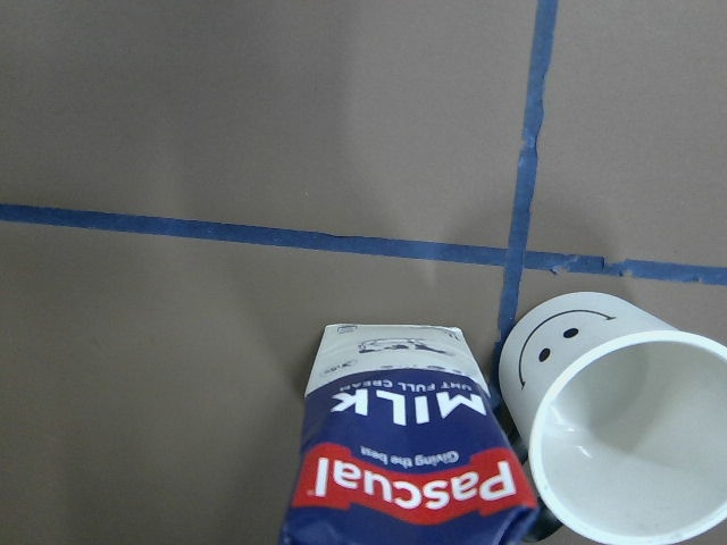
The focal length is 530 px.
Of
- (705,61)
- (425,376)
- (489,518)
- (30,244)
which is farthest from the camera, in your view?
(30,244)

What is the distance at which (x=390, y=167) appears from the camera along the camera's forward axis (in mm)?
276

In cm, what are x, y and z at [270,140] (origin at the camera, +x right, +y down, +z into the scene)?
(-4.8, -7.0, 27.4)

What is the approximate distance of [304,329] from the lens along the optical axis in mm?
295

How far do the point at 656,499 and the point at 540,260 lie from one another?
0.405 feet

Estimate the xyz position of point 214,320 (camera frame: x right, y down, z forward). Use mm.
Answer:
(-84, 25, 295)

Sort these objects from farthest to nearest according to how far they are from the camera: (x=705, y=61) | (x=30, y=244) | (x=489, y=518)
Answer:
(x=30, y=244) → (x=705, y=61) → (x=489, y=518)

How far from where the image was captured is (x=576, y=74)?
0.26 metres

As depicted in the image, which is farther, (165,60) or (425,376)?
(165,60)

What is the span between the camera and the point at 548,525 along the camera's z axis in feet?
0.81

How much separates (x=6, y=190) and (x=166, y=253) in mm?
92

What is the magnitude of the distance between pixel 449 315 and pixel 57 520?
0.27 metres

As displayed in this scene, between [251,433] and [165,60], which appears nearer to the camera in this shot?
[165,60]

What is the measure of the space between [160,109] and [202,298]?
0.333 feet

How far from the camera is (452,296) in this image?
0.946 ft

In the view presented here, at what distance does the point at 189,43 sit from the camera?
10.46 inches

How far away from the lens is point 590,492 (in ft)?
0.79

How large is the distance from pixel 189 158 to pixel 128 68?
53 mm

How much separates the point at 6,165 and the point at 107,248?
0.222 feet

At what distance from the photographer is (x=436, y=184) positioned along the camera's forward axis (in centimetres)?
27.7

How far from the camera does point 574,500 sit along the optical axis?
22.9cm

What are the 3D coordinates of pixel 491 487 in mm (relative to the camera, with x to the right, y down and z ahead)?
(38, 64, 158)

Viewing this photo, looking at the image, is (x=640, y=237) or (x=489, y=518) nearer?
(x=489, y=518)
